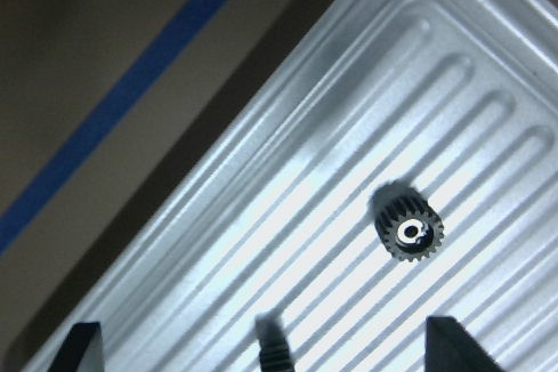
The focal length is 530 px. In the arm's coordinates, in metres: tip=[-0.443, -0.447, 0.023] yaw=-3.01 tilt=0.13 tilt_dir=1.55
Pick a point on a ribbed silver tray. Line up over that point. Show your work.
Ribbed silver tray: pixel (231, 244)
Going straight down, the gripper lands at: (254, 259)
Offset right in the picture: about -0.009 m
Offset up in the picture: about 0.006 m
Picture right, in the arm's axes = (cos(yaw), sin(yaw)) = (cos(-3.01), sin(-3.01)) = (-0.991, -0.131)
Picture up, in the arm's axes = (-sin(yaw), cos(yaw)) = (0.131, -0.991)
Move = offset right * picture right + offset up * picture up = -0.009 * (-0.991, -0.131) + 0.006 * (0.131, -0.991) = (0.010, -0.005) m
Goal = tip + move = (-0.443, -0.447) + (0.010, -0.005) = (-0.433, -0.452) m
Length of the move = sqrt(0.010^2 + (-0.005)^2) = 0.011 m
Lined up already (within 0.02 m)? 0.011 < 0.02, so yes
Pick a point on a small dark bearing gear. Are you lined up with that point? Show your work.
Small dark bearing gear: pixel (407, 232)
Going straight down, the gripper lands at: (254, 259)
Offset right in the picture: about 0.056 m
Offset up in the picture: about 0.014 m
Picture right, in the arm's axes = (cos(yaw), sin(yaw)) = (cos(-3.01), sin(-3.01)) = (-0.991, -0.131)
Picture up, in the arm's axes = (-sin(yaw), cos(yaw)) = (0.131, -0.991)
Move = offset right * picture right + offset up * picture up = 0.056 * (-0.991, -0.131) + 0.014 * (0.131, -0.991) = (-0.054, -0.021) m
Goal = tip + move = (-0.443, -0.447) + (-0.054, -0.021) = (-0.497, -0.468) m
Length of the move = sqrt((-0.054)^2 + (-0.021)^2) = 0.058 m
Lined up (within 0.02 m)? 0.058 >= 0.02, so no
